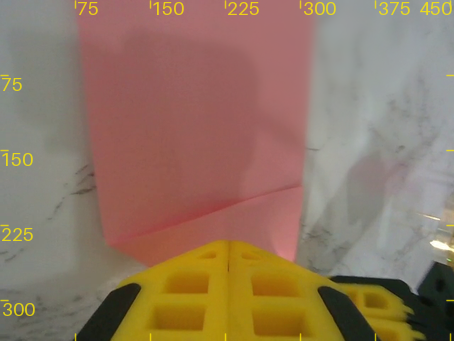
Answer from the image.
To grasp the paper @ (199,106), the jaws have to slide left.
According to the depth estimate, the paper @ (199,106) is 0.10 m from the camera.
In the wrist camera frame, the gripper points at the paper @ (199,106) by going up.
